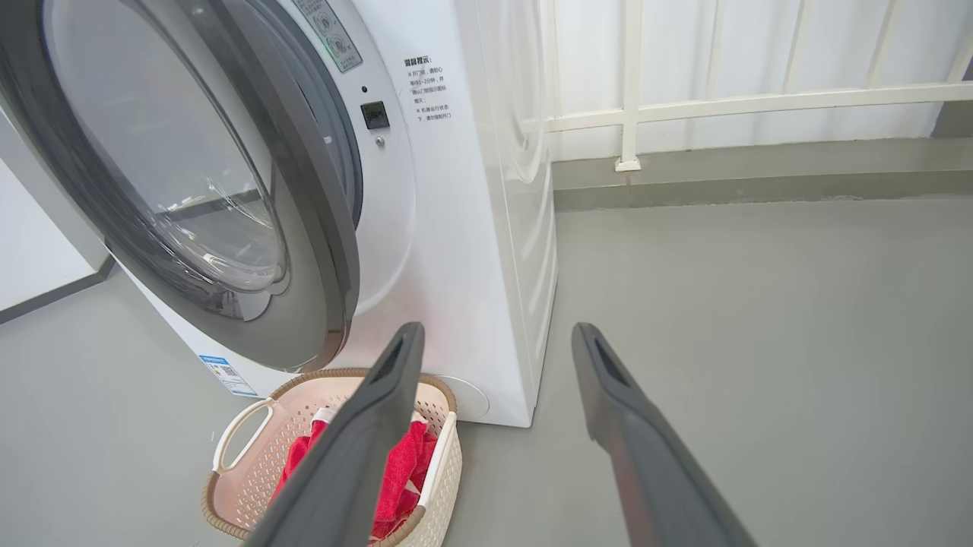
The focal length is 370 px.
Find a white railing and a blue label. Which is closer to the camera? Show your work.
White railing: pixel (631, 105), depth ≈ 100.2 cm
Blue label: pixel (228, 373), depth ≈ 66.8 cm
Comparison: 66.8 < 100.2
Closer: blue label
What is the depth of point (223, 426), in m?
0.681
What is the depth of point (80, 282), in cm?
135.0
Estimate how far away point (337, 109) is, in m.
0.338
